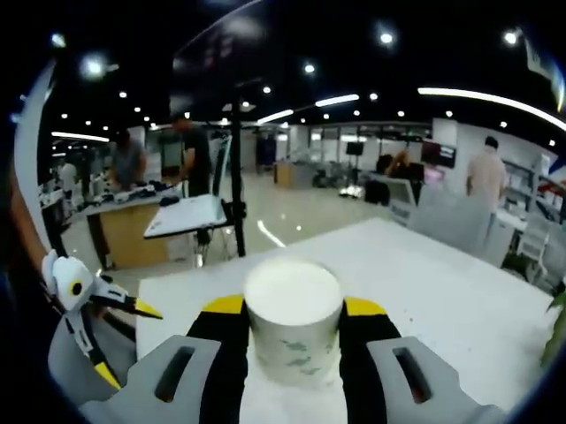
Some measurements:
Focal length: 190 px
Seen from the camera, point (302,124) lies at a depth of 512.8 centimetres.
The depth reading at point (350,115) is 473.9 centimetres.
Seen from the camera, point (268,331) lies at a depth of 7.8 centimetres.
